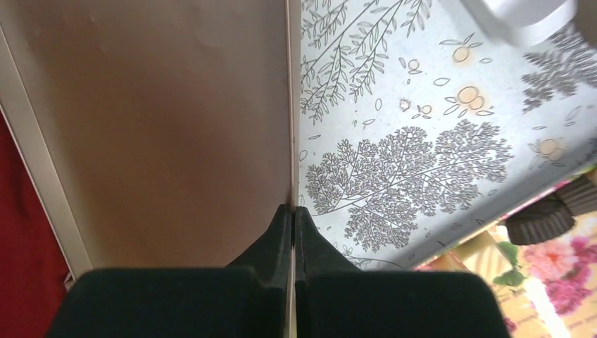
The depth of pixel (303,165) is 8.3 in.
The z-distance from the camera to pixel (173,89) is 6.6 in.
The range from the camera to the brown lid seen at (176,127) is 6.9 in.
From where the picture was taken, pixel (131,213) is about 7.9 in away.
Pixel (36,208) lies at roughly 9.4 in from the camera.
Along the camera's viewing axis, pixel (310,52) is 7.3 in out.
The camera sees pixel (304,37) at a depth of 7.2 in.
